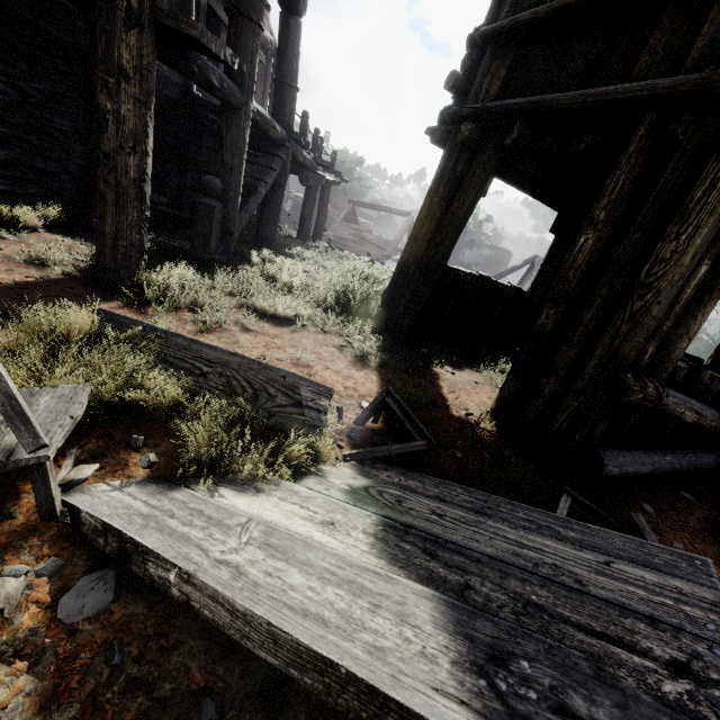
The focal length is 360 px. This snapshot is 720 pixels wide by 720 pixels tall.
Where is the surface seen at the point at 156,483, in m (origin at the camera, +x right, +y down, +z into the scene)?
(-0.95, 0.58, 1.69)

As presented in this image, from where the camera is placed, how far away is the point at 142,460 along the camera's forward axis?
5.64ft

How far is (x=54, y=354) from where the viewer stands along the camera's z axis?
87.9 inches

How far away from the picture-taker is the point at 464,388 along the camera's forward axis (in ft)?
13.9

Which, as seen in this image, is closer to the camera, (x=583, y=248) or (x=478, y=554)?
(x=478, y=554)

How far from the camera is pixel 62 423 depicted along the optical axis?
4.94 feet

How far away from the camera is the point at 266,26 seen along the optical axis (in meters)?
10.1

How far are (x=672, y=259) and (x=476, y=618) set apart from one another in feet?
9.41

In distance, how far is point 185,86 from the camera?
711cm

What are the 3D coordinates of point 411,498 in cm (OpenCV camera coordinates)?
(26, 69, 180)

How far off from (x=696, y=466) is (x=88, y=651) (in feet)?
16.2

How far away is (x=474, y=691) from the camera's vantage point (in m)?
0.75

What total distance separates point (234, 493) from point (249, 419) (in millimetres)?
607

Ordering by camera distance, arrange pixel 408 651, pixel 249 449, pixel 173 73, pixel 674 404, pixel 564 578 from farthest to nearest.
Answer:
pixel 173 73
pixel 674 404
pixel 249 449
pixel 564 578
pixel 408 651

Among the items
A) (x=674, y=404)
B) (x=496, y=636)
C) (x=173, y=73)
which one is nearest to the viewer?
(x=496, y=636)

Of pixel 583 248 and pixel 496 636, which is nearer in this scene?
pixel 496 636

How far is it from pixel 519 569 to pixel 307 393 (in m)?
1.45

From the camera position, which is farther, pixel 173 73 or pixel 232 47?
pixel 173 73

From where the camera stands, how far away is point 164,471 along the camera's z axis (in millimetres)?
1814

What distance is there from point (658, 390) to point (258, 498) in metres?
2.90

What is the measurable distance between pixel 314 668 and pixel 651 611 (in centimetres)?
102

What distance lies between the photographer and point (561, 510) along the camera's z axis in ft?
6.85

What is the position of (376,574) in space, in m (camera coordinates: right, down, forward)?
(0.05, 0.66, 1.12)
